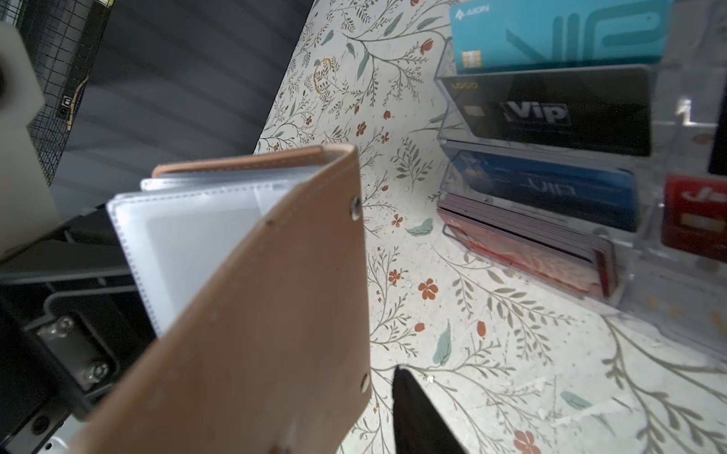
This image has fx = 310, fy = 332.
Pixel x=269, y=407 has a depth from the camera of 71 mm.
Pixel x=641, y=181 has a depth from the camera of 132 mm.
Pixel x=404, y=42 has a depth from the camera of 349 mm.
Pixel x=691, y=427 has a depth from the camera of 159 mm.
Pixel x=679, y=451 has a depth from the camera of 160 mm.
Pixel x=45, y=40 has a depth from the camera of 380 mm.
